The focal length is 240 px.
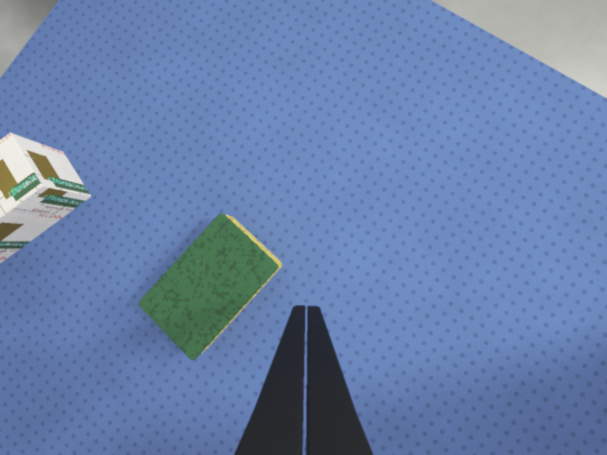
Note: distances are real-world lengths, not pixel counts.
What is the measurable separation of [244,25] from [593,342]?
40.5cm

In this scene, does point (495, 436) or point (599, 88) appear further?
point (599, 88)

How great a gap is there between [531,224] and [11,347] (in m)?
0.47

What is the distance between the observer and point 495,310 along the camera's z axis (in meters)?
0.20

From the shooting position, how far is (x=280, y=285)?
208 millimetres

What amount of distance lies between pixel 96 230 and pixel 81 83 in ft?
0.48

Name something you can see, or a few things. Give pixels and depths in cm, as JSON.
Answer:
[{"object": "sponge", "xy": [210, 284], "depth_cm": 18.7}]

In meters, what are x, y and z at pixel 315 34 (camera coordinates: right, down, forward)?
(0.011, -0.180, 0.222)

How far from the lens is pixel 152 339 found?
211 millimetres

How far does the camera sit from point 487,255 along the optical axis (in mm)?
199

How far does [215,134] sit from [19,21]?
1.57 metres

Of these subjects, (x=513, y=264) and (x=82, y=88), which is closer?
(x=513, y=264)

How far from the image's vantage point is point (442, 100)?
0.21 meters

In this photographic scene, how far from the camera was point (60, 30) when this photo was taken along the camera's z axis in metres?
0.24

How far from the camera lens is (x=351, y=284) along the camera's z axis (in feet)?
0.67

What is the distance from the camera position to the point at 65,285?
0.22 metres

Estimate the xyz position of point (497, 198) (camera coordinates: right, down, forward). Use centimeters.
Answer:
(16.4, -2.4, 20.1)

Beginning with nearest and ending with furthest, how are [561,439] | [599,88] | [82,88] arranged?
1. [561,439]
2. [82,88]
3. [599,88]
